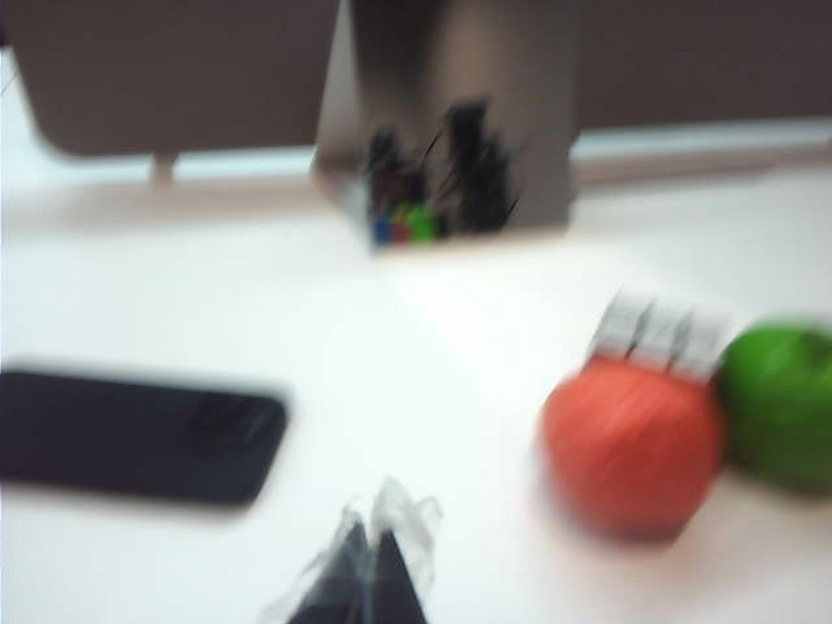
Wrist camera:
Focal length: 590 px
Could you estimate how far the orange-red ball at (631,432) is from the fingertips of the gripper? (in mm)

155 millimetres

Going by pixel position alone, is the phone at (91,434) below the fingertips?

no

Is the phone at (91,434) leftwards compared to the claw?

yes

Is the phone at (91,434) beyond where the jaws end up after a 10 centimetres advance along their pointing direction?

yes

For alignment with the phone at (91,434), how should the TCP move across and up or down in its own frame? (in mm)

150 millimetres to the left / 106 millimetres down

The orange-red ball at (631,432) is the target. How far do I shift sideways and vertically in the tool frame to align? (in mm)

85 millimetres to the right / 68 millimetres down

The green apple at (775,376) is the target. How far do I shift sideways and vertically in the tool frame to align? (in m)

0.161 metres to the right / 0.072 metres down

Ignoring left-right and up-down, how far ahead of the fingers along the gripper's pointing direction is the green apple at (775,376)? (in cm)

15.2 centimetres

